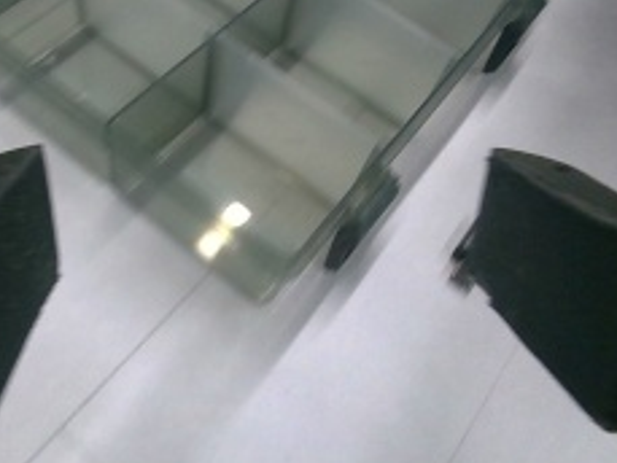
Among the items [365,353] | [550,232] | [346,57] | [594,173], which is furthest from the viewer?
[594,173]

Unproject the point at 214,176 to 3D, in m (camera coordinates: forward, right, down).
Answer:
(0.203, -0.033, -0.019)

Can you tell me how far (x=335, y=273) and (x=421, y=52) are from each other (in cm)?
7.9

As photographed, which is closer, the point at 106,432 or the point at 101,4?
the point at 106,432

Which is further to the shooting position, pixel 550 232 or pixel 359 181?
pixel 359 181

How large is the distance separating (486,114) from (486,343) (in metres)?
0.097

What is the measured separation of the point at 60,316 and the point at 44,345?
1.0 cm

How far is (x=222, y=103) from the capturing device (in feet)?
0.665

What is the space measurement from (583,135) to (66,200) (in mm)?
204

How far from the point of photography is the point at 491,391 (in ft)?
0.630

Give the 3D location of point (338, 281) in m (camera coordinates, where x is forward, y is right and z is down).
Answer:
(0.197, 0.009, 0.016)

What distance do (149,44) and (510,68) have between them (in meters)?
0.154

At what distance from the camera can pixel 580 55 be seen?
277 mm

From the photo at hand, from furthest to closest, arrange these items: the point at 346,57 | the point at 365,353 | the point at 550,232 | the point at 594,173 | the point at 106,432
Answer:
the point at 594,173
the point at 346,57
the point at 365,353
the point at 106,432
the point at 550,232

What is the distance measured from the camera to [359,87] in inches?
9.06

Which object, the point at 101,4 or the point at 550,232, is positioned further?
the point at 101,4

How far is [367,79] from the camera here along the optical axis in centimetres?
22.5

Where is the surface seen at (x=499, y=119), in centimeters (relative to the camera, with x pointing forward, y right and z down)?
(24.8, 7.5, -4.5)

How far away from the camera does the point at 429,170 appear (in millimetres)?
227

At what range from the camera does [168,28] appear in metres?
0.191

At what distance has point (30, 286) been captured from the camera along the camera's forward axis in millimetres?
94

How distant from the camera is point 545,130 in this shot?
0.251 m

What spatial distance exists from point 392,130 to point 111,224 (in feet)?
0.366
